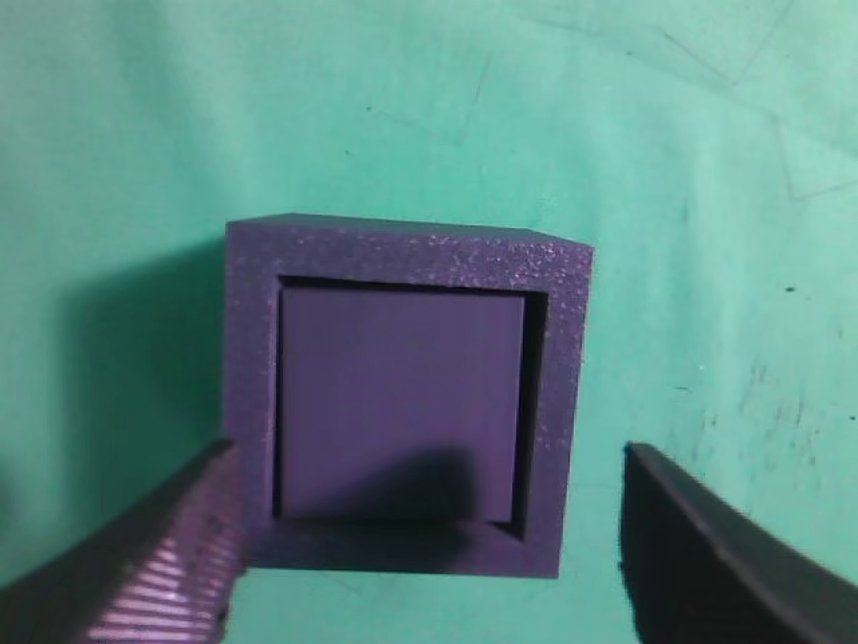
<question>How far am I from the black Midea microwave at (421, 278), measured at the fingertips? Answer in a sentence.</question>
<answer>I can't spot any black Midea microwave.</answer>
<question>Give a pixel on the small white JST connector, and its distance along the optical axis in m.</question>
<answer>No small white JST connector in view, so I can't say.</answer>
